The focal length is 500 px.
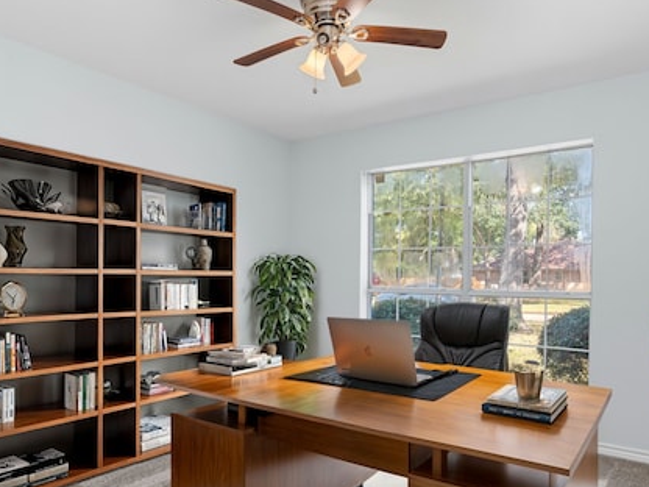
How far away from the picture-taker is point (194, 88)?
382 cm

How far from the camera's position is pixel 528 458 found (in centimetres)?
122

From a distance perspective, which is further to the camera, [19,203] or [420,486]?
[19,203]

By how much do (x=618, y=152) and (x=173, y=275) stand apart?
319cm

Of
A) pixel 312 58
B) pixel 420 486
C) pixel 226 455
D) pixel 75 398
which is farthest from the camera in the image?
pixel 75 398

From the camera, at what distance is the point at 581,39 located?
290 centimetres

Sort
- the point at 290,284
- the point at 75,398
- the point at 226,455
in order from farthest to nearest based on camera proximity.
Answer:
the point at 290,284 → the point at 75,398 → the point at 226,455

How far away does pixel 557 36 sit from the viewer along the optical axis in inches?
113

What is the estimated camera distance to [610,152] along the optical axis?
136 inches

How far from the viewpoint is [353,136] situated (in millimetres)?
4751

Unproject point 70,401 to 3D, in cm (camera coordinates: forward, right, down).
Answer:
(305, -153, 96)

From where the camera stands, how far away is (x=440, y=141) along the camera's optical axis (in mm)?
4208

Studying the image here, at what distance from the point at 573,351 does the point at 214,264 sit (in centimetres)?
287

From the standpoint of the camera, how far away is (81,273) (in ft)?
10.2

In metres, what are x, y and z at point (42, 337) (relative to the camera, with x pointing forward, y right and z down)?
(3.20, -1.77, 0.60)

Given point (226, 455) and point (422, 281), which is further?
point (422, 281)

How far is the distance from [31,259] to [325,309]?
2504mm

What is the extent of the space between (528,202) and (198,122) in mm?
2716

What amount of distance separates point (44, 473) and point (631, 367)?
3694mm

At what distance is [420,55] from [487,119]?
1068 mm

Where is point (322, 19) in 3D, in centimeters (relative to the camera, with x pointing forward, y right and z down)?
(240, -1, -103)

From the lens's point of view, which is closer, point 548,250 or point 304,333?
point 548,250

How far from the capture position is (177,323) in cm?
395
